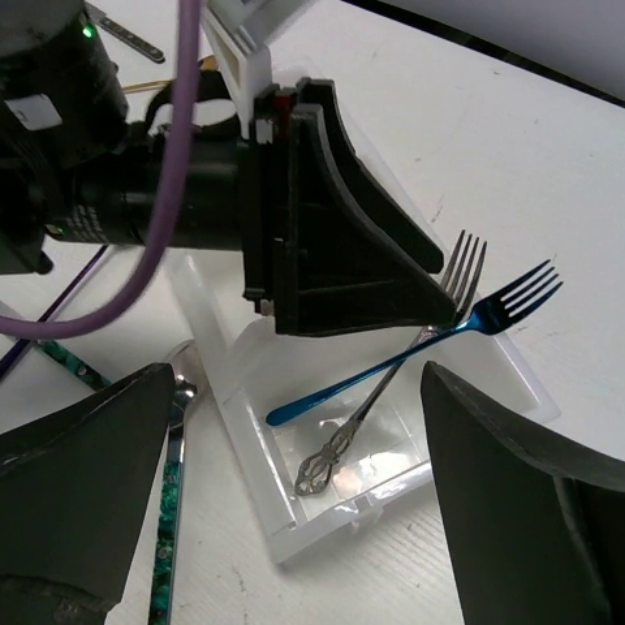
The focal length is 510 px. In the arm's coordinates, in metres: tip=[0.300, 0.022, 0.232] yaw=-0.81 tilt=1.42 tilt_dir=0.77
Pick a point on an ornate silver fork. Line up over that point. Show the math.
Ornate silver fork: at (328, 461)
Where the gripper would land: (318, 513)
Offset right in the image ≈ 0.007 m
Offset up in the image ≈ 0.033 m
Image right, in the arm's axes = (cos(yaw), sin(yaw)) = (cos(-0.81), sin(-0.81)) = (0.689, -0.724)
Image up, in the arm's axes = (-sin(yaw), cos(yaw)) = (0.724, 0.689)
Move = offset right · image right + offset up · image up = 0.007 · (0.689, -0.724) + 0.033 · (0.724, 0.689) = (0.029, 0.018) m
New position = tip + move = (0.300, 0.022) + (0.029, 0.018) = (0.329, 0.040) m
Distance to move = √(0.029² + 0.018²) = 0.034 m
Lined up to begin with (within 0.02 m)? 0.034 ≥ 0.02, so no
